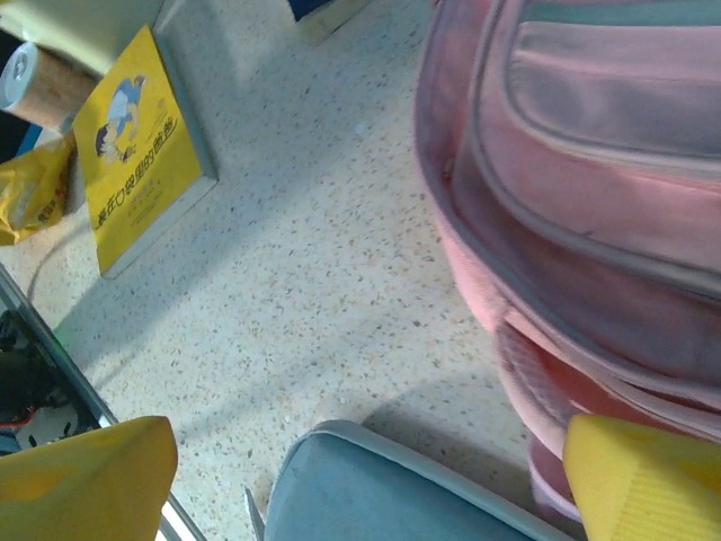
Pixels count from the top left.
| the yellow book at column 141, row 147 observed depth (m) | 0.393 |
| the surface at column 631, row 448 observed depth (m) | 0.073 |
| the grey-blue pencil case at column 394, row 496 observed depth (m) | 0.201 |
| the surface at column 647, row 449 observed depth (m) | 0.073 |
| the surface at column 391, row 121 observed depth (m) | 0.283 |
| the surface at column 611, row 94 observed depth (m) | 0.150 |
